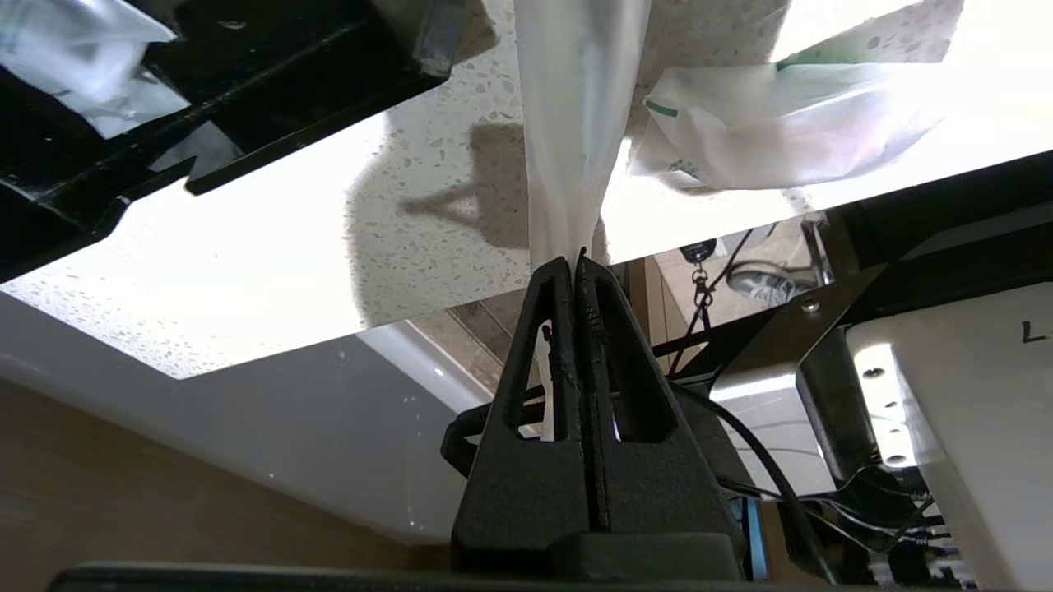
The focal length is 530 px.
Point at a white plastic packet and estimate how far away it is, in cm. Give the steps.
Location: (754, 128)
Edges: (792, 65), (793, 186)
Apparent size = √((793 − 792)² + (186 − 65)²) = 121 px
Actual size ≈ 3.5 cm
Distance = focal length × actual size / apparent size = 530 × 3.5 / 121 = 15.3 cm
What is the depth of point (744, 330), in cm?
34.1
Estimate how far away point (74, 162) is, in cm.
19.2
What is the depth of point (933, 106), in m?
0.147
